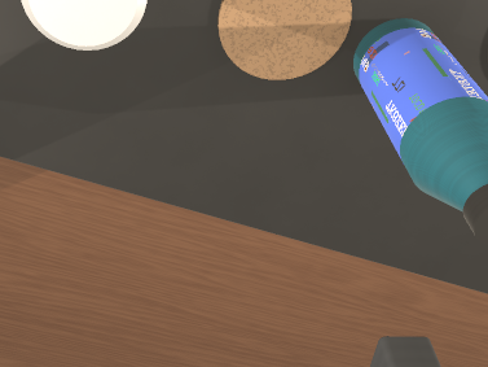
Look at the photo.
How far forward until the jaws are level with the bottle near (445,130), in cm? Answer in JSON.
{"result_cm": 18.9}
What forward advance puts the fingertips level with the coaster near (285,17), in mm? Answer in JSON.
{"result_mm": 303}
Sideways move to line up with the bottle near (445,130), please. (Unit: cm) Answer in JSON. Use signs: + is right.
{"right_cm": 14.6}
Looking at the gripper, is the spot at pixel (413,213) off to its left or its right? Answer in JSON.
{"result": "right"}
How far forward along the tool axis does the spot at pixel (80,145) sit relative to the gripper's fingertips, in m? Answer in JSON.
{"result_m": 0.305}
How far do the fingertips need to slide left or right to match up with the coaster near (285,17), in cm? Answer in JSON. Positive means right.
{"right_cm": 8.2}
